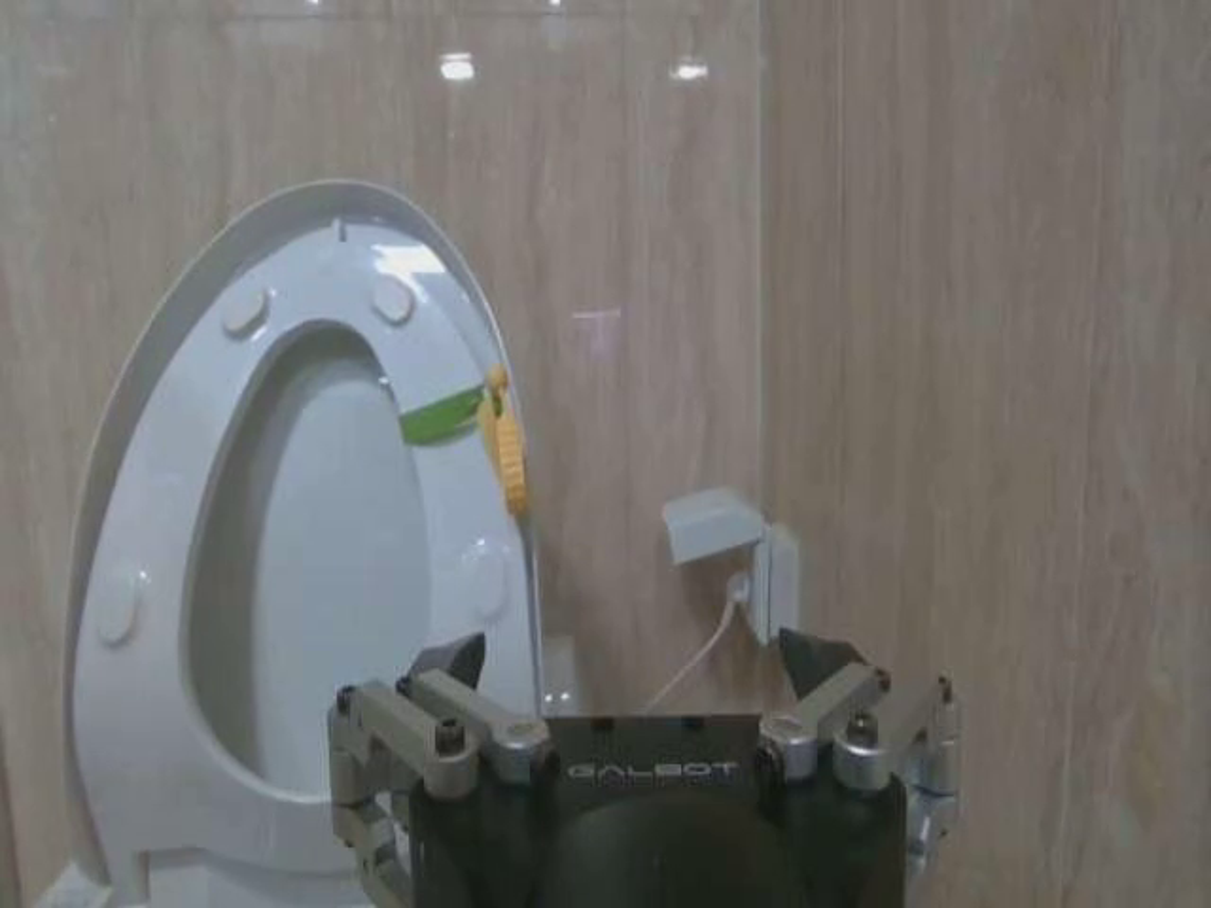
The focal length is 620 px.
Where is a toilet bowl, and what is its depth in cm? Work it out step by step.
Pixel: (275, 549)
Endpoints: (77, 532), (533, 572)
Size in pixels = sqrt((533 - 77)**2 + (572 - 532)**2) = 458 px
Actual size ~ 37.9 cm
Depth = focal length * actual size / size in pixels = 620 * 37.9 / 458 = 51.3 cm
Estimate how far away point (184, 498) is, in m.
0.512
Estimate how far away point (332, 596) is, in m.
0.558
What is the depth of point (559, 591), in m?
0.859
